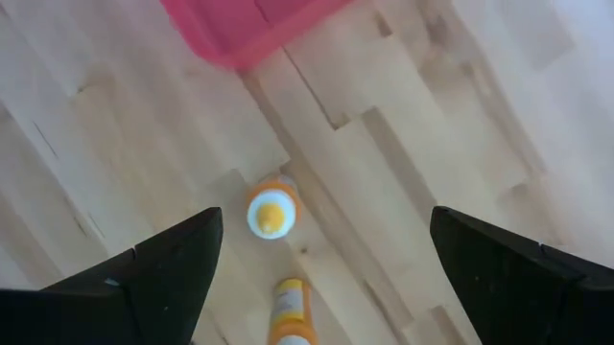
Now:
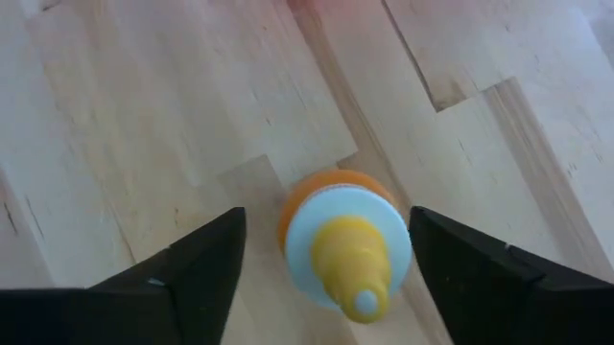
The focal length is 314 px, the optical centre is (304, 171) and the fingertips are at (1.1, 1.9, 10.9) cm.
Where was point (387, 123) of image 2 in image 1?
[306, 140]
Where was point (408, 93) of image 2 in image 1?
[316, 121]
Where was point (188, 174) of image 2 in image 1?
[188, 184]
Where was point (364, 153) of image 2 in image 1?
[294, 160]
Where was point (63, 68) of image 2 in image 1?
[98, 126]
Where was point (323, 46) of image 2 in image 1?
[263, 98]
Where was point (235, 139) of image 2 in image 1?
[215, 161]
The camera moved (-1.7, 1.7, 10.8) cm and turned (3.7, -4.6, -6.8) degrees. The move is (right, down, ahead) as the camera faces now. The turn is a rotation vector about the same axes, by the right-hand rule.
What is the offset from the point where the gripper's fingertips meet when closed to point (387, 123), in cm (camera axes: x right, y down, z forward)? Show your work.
In image 1: (306, 140)
Lens distortion: small
With the camera's turn undone = (306, 140) rotated by (-3.7, 4.6, 6.8) degrees = (334, 162)
Disparity in x = 334 - 387 = -53 px
Pixels from centre = 334 - 304 = 30 px
Depth = (focal length * move right - pixels from centre * move ahead) / disparity = (314 * (-1.7) - 30 * 10.8) / (-53) = (-533.8 - 324) / (-53) = -857.8 / (-53) = 16.2 cm
Right of the camera = (x - centre x) * depth / focal length = (387 - 304) * 16.2 / 314 = 4.3 cm
Down from the camera = (y - centre y) * depth / focal length = (123 - 171) * 16.2 / 314 = -2.5 cm
Offset = (right, down, depth) - fingertips = (4.3, -2.5, 16.2) - (1.1, 1.9, 10.9) = (3.2, -4.4, 5.3) cm
Is that point where the fingertips would close? no
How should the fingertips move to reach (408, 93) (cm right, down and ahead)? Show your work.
In image 1: (316, 121)
Lens distortion: small
With the camera's turn undone = (316, 121) rotated by (-3.7, 4.6, 6.8) degrees = (346, 145)
Disparity in x = 346 - 408 = -62 px
Pixels from centre = 346 - 304 = 42 px
Depth = (focal length * move right - pixels from centre * move ahead) / disparity = (314 * (-1.7) - 42 * 10.8) / (-62) = (-533.8 - 453.6) / (-62) = -987.4 / (-62) = 15.9 cm
Right of the camera = (x - centre x) * depth / focal length = (408 - 304) * 15.9 / 314 = 5.3 cm
Down from the camera = (y - centre y) * depth / focal length = (93 - 171) * 15.9 / 314 = -3.9 cm
Offset = (right, down, depth) - fingertips = (5.3, -3.9, 15.9) - (1.1, 1.9, 10.9) = (4.2, -5.8, 5.0) cm
Is that point where the fingertips would close? no
